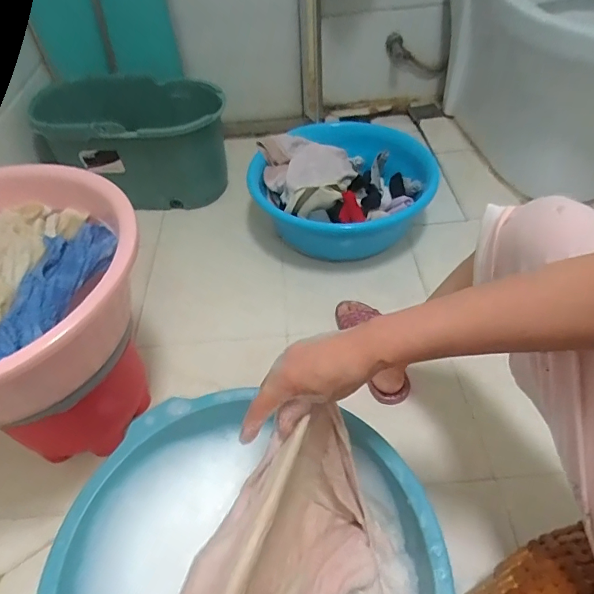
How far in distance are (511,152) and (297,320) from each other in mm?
939

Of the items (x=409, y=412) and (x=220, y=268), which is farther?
(x=220, y=268)

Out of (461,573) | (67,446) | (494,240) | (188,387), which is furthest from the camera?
(188,387)

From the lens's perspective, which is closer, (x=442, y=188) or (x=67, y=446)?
(x=67, y=446)

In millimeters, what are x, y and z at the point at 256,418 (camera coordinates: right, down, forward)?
(-37, 114, 411)

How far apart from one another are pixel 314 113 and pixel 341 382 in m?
1.077

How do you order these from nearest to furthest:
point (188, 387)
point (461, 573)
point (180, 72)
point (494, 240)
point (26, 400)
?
1. point (494, 240)
2. point (26, 400)
3. point (461, 573)
4. point (188, 387)
5. point (180, 72)

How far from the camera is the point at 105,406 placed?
2.241 feet

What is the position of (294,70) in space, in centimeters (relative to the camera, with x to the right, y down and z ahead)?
(-0.6, -62.7, 122.1)

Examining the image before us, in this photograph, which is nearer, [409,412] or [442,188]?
[409,412]

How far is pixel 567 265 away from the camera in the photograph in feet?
1.069

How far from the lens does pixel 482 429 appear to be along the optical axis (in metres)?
0.690

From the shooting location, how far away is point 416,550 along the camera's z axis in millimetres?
463

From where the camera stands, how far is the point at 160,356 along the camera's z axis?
2.826ft

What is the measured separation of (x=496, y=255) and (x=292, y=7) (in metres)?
0.995

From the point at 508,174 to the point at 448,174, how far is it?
452 mm

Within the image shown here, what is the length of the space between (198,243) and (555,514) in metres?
0.867

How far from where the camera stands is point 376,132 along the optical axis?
1.023m

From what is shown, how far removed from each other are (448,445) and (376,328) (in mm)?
411

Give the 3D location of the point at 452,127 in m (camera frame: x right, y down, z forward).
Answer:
(0.451, -0.491, 1.274)

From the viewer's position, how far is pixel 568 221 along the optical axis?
1.341 feet

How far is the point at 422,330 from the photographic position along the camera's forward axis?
1.179 feet

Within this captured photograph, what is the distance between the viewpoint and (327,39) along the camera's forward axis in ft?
4.256
